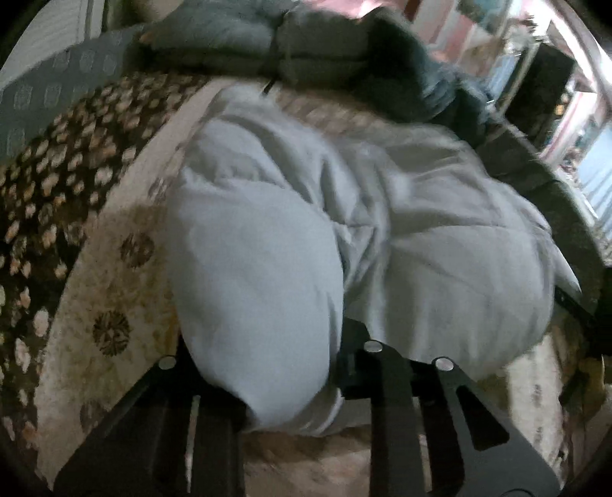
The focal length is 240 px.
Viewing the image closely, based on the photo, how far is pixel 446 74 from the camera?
0.574 m

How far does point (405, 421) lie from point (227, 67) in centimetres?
88.4

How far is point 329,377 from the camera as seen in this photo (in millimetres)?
78

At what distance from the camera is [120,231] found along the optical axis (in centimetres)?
22.7

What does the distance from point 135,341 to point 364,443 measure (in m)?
0.232

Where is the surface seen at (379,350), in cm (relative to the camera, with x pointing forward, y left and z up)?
(7.6, -2.6, -3.7)

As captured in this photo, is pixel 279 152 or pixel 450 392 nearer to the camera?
pixel 450 392

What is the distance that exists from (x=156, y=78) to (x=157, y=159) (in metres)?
0.515

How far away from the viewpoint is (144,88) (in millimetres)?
458

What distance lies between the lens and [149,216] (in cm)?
25.0

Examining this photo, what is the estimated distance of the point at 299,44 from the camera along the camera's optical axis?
57.1cm

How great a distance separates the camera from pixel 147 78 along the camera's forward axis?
1.662ft

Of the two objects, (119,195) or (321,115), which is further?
(321,115)

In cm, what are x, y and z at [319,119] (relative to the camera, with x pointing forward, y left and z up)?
(49.9, -3.5, 29.2)

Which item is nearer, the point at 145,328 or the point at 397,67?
the point at 145,328

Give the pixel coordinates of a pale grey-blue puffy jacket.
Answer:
(382, 237)

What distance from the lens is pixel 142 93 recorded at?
0.437 m

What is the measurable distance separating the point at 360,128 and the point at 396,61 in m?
0.338

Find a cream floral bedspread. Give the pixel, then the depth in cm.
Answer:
[114, 298], 18.3 cm
